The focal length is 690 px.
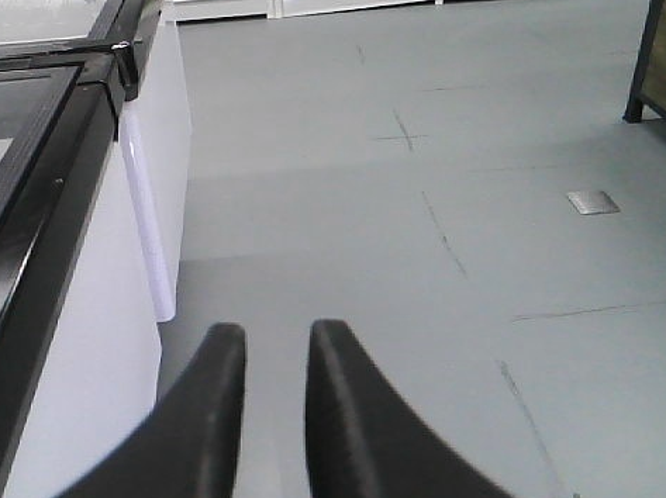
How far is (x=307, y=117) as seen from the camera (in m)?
2.618

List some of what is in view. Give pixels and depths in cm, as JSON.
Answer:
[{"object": "freezer", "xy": [86, 168], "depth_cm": 69.0}]

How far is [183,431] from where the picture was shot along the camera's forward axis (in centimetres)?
8.2

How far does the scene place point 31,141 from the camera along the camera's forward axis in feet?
2.247

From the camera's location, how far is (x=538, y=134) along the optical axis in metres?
2.453

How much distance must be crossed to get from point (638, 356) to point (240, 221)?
1.082 m

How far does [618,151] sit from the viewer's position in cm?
234.1

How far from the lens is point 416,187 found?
2.182 metres

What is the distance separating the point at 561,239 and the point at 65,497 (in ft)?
6.489

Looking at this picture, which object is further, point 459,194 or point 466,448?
point 459,194

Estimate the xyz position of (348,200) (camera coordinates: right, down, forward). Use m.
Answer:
(0.047, -0.149, 2.126)

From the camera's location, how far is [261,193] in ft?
7.117

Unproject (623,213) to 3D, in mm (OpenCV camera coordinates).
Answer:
(816, -105, 2038)

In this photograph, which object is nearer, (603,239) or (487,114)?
(603,239)

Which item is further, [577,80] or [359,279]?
[577,80]

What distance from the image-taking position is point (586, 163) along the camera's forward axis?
7.462 ft

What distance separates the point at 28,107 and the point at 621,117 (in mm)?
2260

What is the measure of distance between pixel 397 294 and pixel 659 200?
88.5 cm
